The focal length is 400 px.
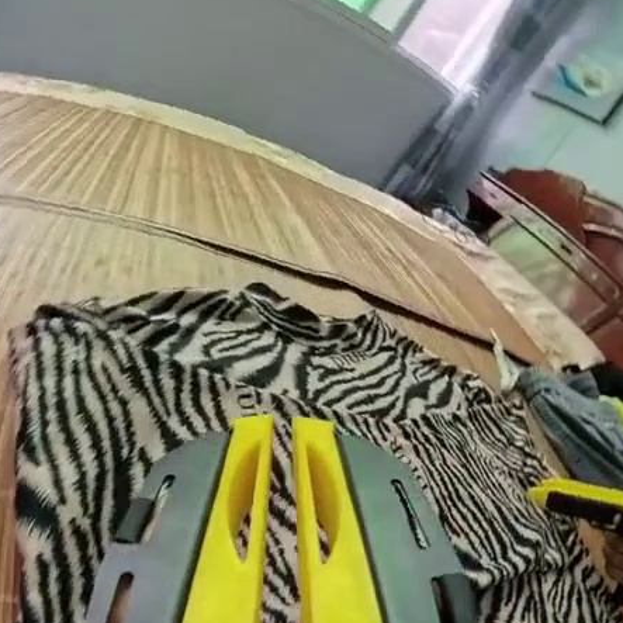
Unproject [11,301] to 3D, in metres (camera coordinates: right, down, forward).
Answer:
(-0.256, -0.026, 0.292)

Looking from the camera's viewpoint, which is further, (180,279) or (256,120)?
(256,120)

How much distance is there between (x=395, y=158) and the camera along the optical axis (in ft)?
8.656

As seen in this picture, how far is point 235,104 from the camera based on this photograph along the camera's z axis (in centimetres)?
212.6

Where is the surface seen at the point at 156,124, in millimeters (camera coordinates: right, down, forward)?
(-419, -559, 1063)

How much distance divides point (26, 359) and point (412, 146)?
9.187 ft

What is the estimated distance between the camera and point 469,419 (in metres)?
0.506

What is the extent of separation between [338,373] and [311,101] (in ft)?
7.348

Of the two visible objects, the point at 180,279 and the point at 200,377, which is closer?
the point at 200,377

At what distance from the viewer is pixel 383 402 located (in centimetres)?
43.7

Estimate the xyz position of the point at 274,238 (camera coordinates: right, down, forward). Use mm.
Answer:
(-60, -124, 676)

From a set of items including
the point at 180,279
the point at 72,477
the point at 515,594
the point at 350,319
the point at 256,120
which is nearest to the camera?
the point at 72,477

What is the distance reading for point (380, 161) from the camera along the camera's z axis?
2616 mm

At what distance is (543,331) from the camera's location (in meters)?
1.373

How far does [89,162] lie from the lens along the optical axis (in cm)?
61.9

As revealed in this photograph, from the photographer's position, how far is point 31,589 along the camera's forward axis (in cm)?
12.3

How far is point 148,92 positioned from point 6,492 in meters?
2.250

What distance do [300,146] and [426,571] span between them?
2.561 metres

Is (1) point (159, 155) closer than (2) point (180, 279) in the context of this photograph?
No

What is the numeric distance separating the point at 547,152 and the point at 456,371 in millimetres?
2295

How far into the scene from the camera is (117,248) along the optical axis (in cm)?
43.1

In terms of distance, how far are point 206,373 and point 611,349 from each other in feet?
5.501

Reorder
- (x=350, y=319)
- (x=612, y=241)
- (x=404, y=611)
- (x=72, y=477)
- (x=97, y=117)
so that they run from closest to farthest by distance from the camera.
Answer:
(x=404, y=611), (x=72, y=477), (x=350, y=319), (x=97, y=117), (x=612, y=241)
